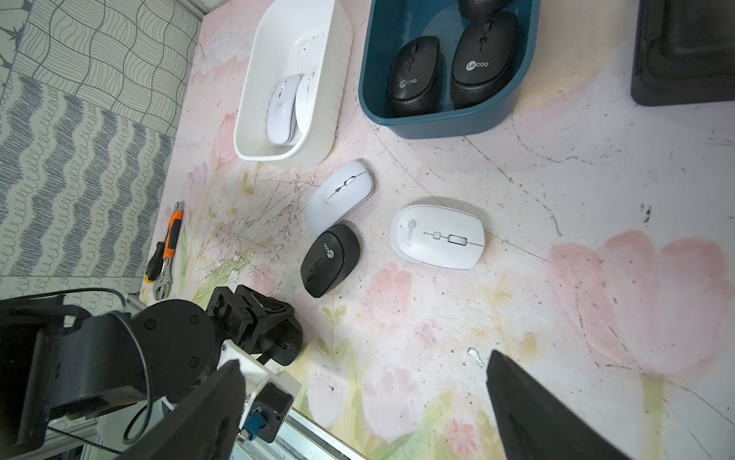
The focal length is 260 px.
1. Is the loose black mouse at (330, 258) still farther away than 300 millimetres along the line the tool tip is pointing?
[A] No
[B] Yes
[A] No
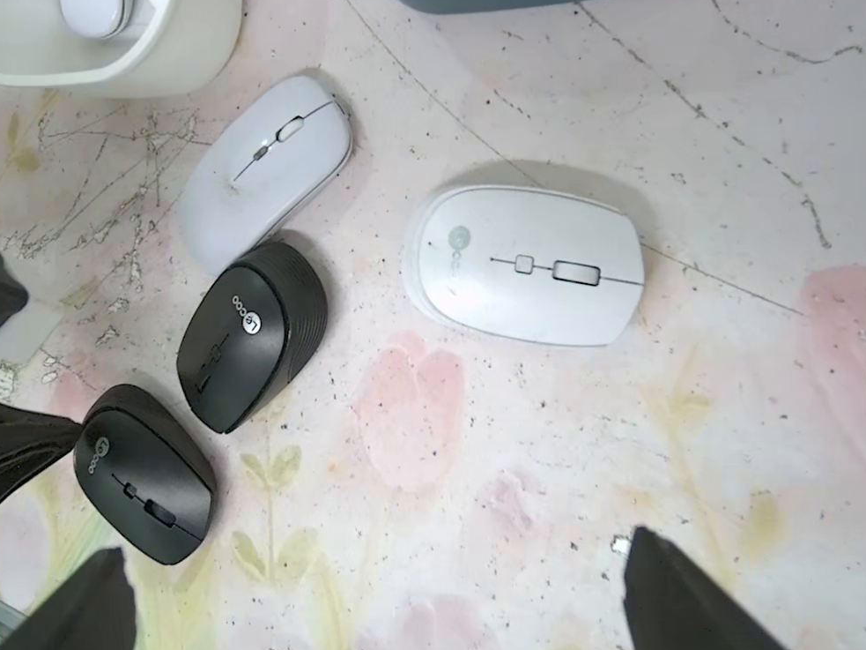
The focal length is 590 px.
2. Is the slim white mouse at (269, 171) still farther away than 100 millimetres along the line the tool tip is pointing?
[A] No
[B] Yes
[B] Yes
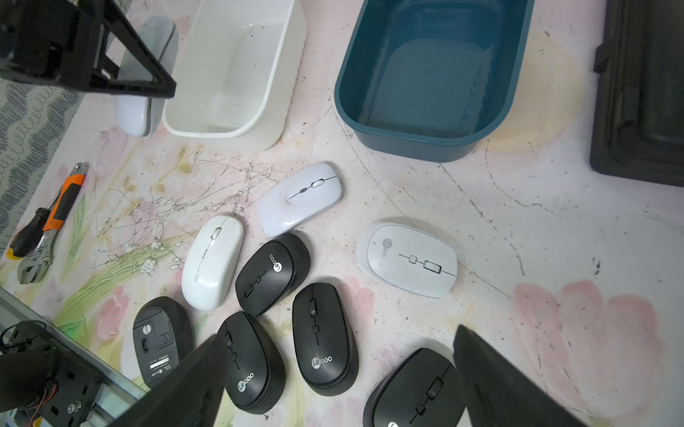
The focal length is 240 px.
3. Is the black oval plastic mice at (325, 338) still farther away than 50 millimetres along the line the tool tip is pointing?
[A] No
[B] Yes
[B] Yes
